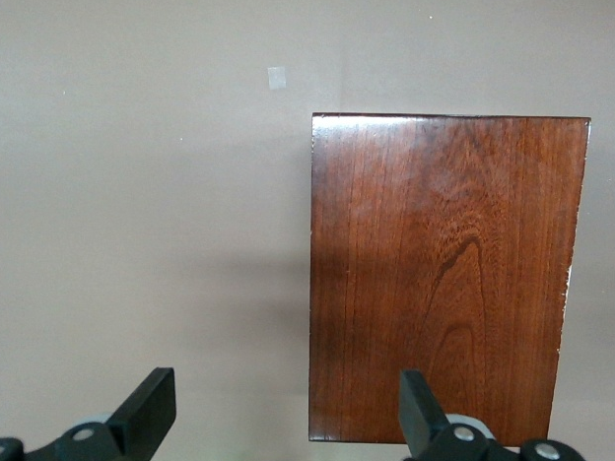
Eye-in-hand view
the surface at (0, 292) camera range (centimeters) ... 61.8
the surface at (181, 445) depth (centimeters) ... 64.9
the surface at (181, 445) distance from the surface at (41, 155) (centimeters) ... 52.5
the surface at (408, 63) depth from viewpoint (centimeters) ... 54.1
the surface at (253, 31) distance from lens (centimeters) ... 54.1
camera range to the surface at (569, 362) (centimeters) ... 60.0
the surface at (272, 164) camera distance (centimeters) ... 57.1
